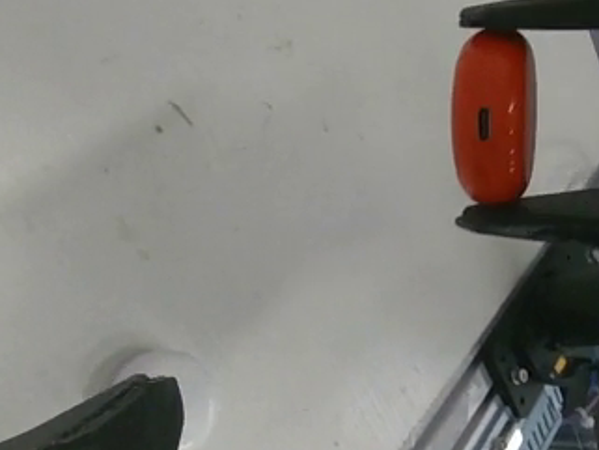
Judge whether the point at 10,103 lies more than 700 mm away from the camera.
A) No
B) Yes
A
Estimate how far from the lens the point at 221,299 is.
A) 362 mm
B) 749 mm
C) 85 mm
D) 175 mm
A
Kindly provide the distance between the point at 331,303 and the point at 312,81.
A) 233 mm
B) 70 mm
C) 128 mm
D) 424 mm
C
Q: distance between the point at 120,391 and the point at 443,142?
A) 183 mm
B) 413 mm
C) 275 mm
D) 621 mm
B
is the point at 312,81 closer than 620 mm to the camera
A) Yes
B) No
A
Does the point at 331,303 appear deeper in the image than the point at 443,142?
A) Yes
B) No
B
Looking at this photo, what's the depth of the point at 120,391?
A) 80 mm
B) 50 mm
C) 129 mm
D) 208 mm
C
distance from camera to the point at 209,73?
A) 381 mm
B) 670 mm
A
